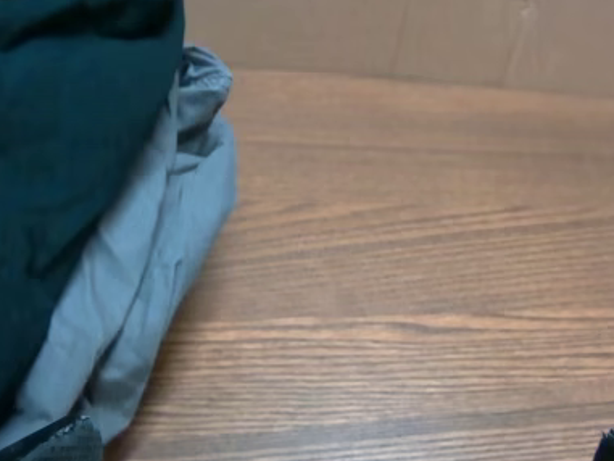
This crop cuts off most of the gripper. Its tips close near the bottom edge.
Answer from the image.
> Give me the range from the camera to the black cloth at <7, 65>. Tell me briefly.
6.6 in or so.
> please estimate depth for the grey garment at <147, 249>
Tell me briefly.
Approximately 8.2 in.
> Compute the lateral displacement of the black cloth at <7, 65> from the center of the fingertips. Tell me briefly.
Probably 4.4 in to the left.
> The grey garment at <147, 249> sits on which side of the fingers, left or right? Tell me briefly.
Left, I think.
